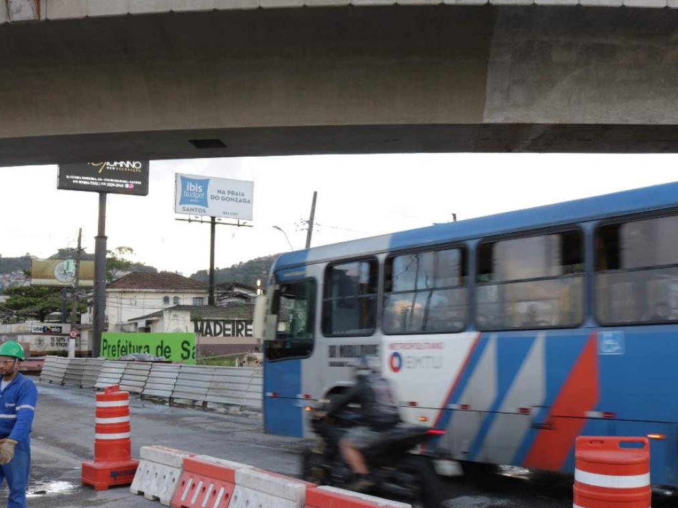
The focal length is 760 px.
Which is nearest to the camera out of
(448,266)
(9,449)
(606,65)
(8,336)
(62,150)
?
(9,449)

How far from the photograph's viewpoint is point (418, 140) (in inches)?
555

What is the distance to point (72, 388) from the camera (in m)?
30.4

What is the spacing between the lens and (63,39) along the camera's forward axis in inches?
509

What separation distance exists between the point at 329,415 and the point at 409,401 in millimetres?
2306

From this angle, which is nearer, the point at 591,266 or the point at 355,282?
the point at 591,266

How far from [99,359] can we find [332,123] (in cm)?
2101

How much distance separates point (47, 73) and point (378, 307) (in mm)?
7561

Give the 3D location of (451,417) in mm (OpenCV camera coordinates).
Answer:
(1401, 2025, 9441)

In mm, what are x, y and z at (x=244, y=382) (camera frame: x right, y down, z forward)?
(-2487, 3411, 20489)

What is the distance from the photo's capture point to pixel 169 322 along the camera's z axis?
65344mm

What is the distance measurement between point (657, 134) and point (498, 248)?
5645 millimetres

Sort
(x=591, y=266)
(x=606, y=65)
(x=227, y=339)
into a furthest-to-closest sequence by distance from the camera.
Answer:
(x=227, y=339), (x=606, y=65), (x=591, y=266)

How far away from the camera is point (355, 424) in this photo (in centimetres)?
772

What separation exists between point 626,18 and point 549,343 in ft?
19.7

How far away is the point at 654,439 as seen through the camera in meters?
7.23

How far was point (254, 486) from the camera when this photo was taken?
23.8 feet

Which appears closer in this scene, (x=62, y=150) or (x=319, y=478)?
(x=319, y=478)

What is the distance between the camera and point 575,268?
8.18 m

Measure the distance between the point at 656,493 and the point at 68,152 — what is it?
1218 centimetres

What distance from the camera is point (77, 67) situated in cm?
1361

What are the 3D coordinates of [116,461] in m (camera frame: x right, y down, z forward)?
(-2.74, 2.56, 9.64)

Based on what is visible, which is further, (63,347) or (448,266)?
(63,347)
